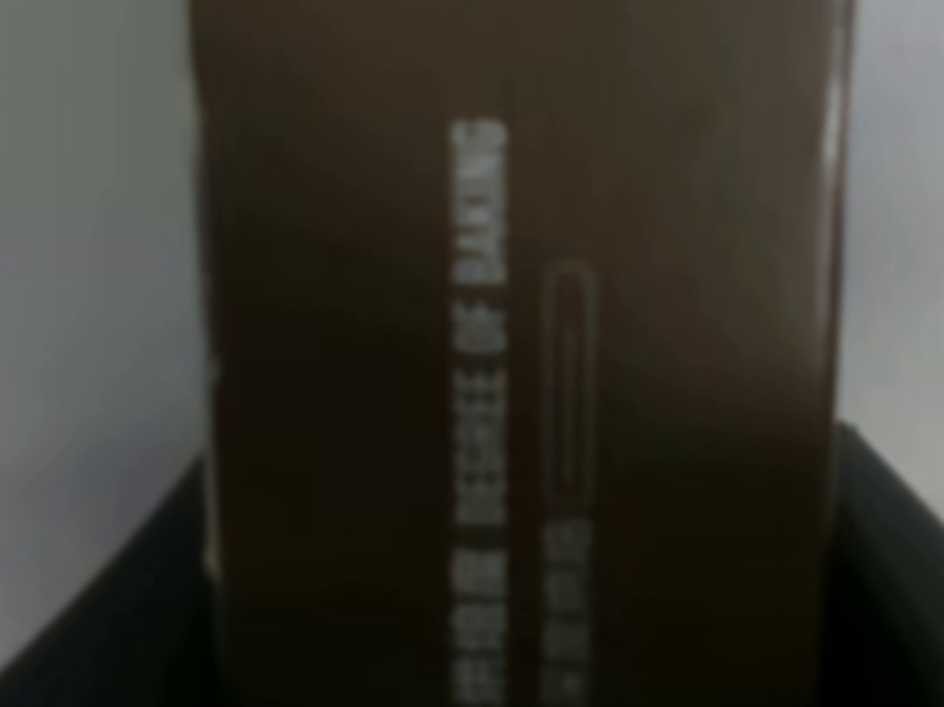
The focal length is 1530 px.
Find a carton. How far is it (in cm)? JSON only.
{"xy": [521, 49], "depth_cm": 8.0}
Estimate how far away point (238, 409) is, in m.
0.09
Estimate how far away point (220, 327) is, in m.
0.08
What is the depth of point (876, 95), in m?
0.14
